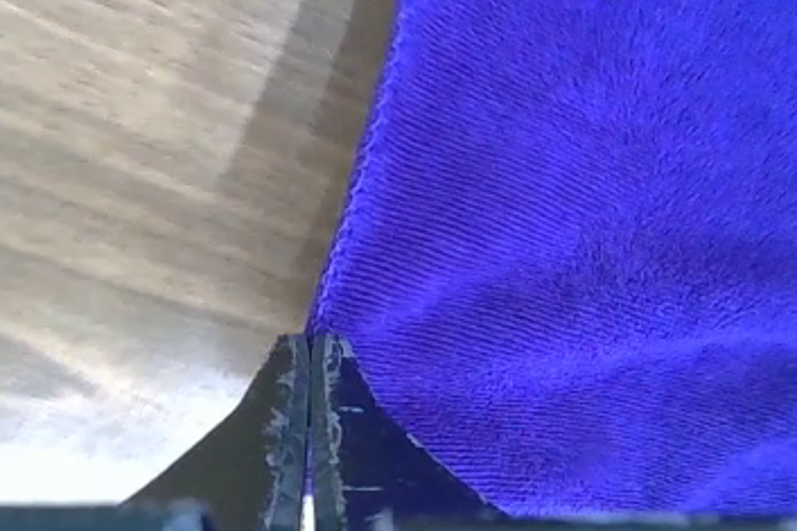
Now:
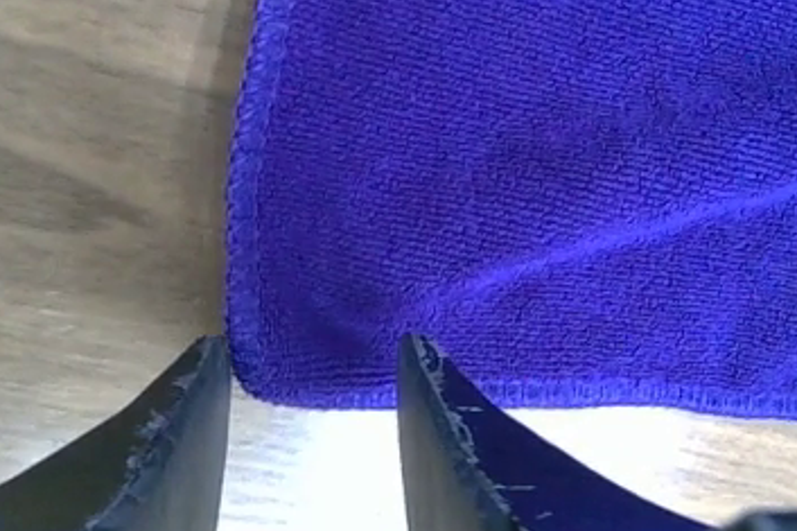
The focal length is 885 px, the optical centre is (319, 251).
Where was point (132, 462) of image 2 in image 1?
on the gripper
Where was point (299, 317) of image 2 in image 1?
moved
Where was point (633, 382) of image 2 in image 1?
out of view
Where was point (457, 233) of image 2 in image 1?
moved
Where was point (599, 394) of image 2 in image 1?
out of view
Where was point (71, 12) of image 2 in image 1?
[56, 229]
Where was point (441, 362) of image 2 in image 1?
on the gripper
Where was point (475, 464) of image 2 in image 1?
on the gripper
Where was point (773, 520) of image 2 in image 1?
on the gripper
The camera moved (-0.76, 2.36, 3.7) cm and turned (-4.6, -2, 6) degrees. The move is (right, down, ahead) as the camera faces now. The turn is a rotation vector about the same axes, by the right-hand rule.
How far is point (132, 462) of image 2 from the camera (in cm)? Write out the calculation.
Match in image 1: it moves with the camera, so can't triangulate
Estimated depth ≈ 9.1 cm
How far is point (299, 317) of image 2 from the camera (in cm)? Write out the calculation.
Match in image 1: it moved, so can't triangulate
Estimated depth ≈ 15.2 cm
